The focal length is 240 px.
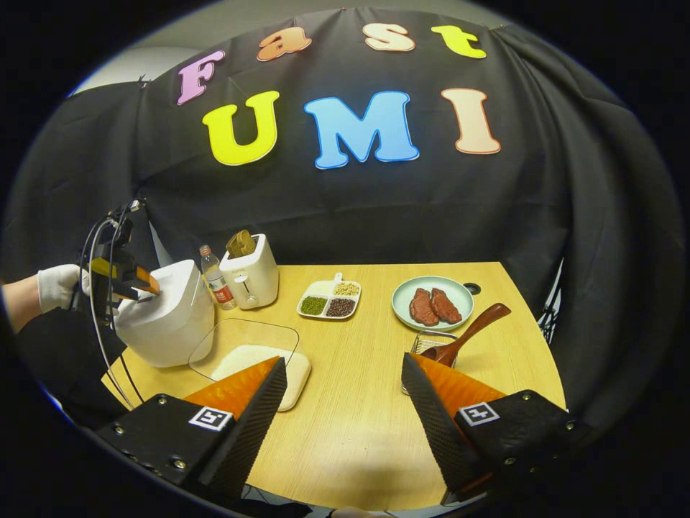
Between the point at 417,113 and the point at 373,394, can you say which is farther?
the point at 417,113

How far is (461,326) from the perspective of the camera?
0.436 m

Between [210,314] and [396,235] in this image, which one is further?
[396,235]

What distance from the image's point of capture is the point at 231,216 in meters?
0.816

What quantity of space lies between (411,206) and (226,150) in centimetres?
70.0

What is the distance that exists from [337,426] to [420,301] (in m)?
0.357

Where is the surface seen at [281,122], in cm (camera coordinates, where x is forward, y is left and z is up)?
(63.9, 21.2, 52.6)

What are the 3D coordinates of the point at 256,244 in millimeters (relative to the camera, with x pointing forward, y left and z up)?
(663, 267, 51)

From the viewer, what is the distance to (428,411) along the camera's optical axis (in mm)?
85

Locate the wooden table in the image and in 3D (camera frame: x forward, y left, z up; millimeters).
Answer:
[354, 432], at (259, -16, -297)

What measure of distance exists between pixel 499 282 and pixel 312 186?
67.2 cm

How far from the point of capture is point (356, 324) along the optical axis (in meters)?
0.496

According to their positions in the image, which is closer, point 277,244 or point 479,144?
point 479,144

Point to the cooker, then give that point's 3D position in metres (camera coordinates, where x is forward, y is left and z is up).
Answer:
(167, 320), at (0.339, 0.347, -0.134)

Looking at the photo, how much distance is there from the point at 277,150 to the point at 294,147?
0.063m

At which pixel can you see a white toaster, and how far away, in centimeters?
(250,277), 54.0 centimeters

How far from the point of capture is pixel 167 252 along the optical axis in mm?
855

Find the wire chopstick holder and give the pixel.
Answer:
(425, 343)

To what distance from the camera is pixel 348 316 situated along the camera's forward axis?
20.19 inches

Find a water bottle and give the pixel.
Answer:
[214,277]

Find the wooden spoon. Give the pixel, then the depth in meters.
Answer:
(470, 331), 0.296 meters

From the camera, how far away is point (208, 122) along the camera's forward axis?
0.627m

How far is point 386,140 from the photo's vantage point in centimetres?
64.5
